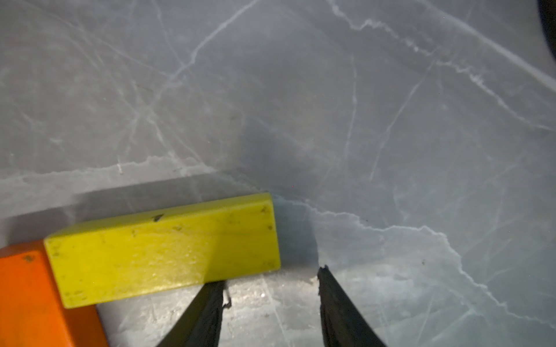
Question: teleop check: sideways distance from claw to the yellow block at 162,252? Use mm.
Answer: Looks like 45 mm left.

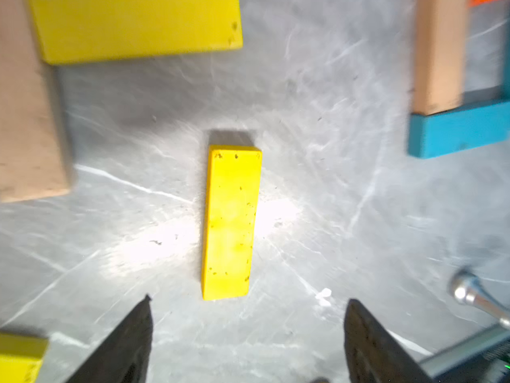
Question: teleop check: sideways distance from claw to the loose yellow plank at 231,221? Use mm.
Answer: Looks like 12 mm left.

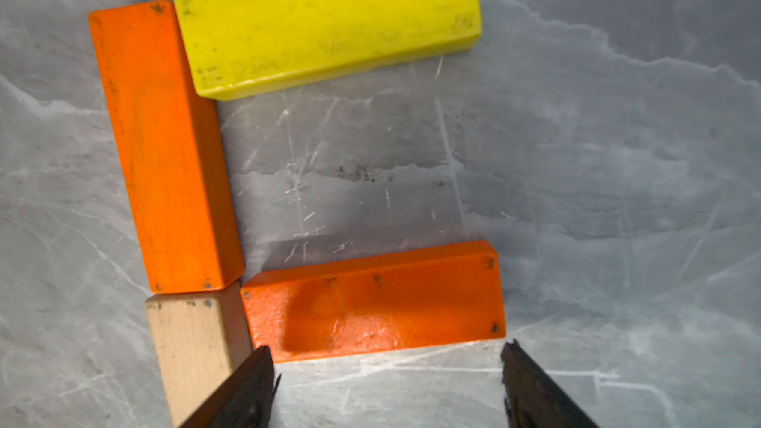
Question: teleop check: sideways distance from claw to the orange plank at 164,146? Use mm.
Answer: Looks like 76 mm left.

